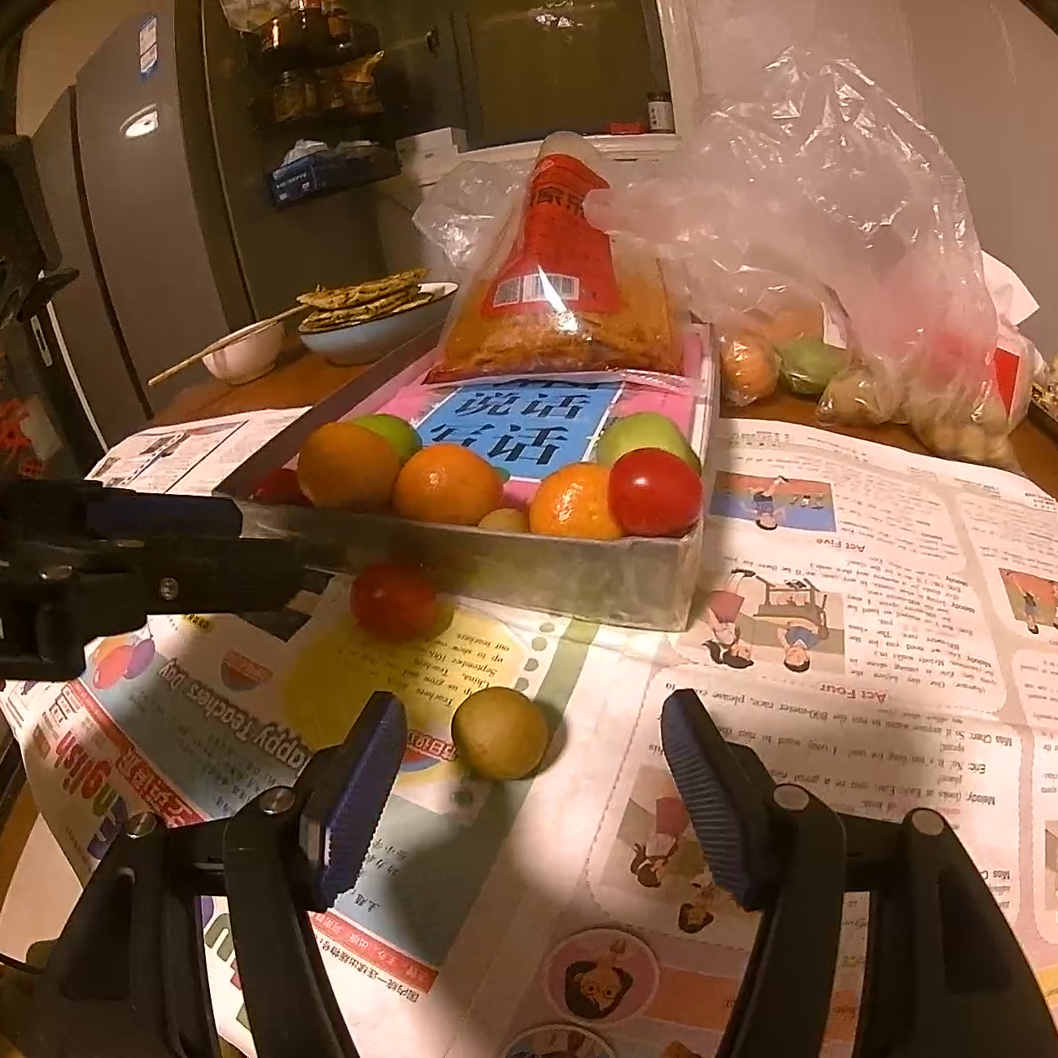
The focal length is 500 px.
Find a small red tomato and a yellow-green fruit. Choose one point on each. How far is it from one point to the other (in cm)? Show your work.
Small red tomato: pixel (653, 487), depth: about 13.6 cm
Yellow-green fruit: pixel (500, 729), depth: about 12.6 cm
Difference across the image: about 7.8 cm
Depth difference = 13.6 - 12.6 = 1.0 cm
Total distance = sqrt(difference across the image^2 + depth difference^2) = sqrt(7.8^2 + 1.0^2) = 7.9 cm
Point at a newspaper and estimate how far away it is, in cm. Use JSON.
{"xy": [907, 630], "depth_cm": 15.2}
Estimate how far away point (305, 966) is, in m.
0.04
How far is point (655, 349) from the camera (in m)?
0.30
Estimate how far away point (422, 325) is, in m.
0.44
